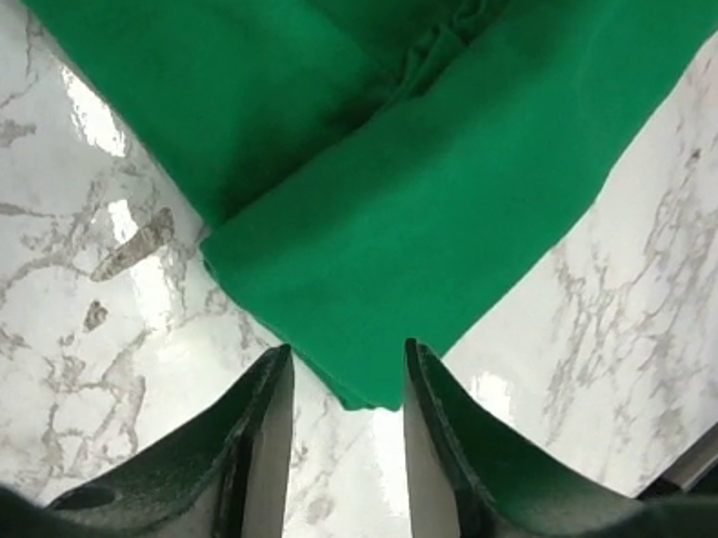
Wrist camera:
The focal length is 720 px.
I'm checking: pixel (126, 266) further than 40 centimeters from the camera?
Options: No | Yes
No
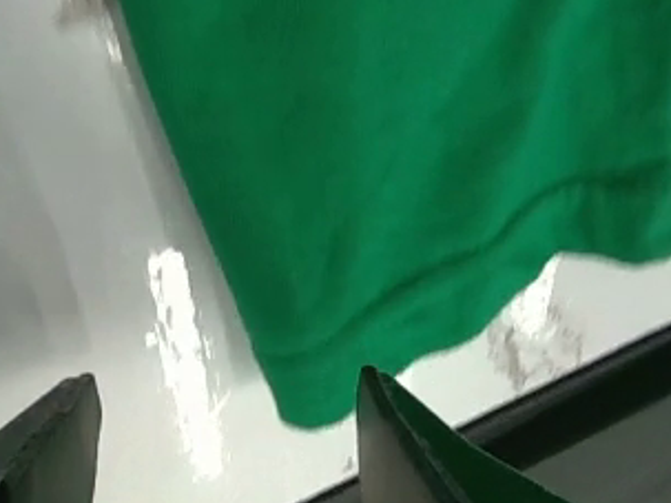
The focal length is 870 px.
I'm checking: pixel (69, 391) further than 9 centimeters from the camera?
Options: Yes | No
Yes
